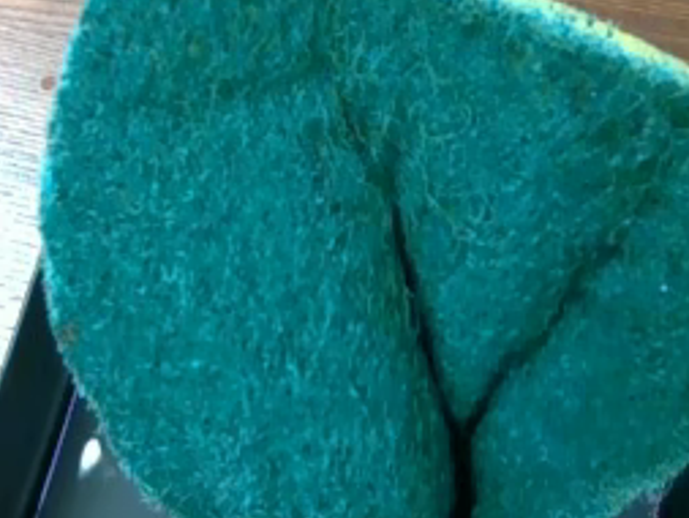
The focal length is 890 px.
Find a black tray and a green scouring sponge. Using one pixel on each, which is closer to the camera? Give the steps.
Black tray: pixel (39, 421), depth ≈ 24.0 cm
Green scouring sponge: pixel (431, 230), depth ≈ 7.2 cm
Depths: 7.2 < 24.0
Answer: green scouring sponge
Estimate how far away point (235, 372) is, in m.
0.075
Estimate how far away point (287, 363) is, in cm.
7.4
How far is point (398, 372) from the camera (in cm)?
7.4
